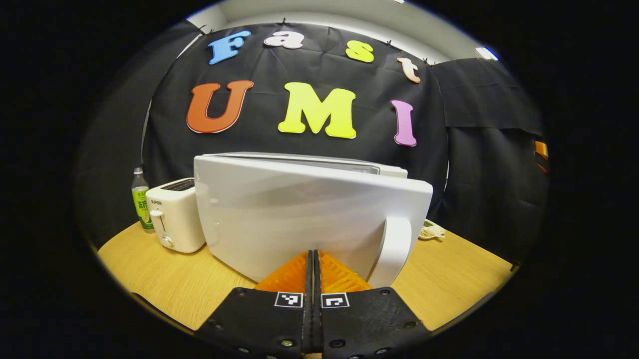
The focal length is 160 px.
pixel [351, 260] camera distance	139 mm
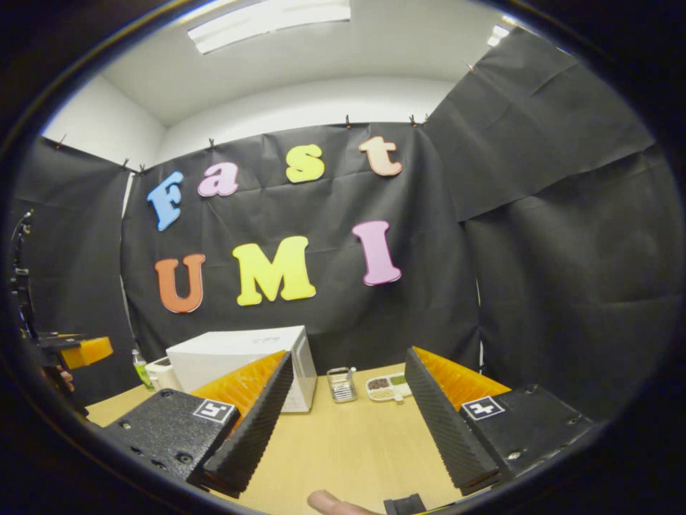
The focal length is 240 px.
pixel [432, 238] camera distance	995 mm
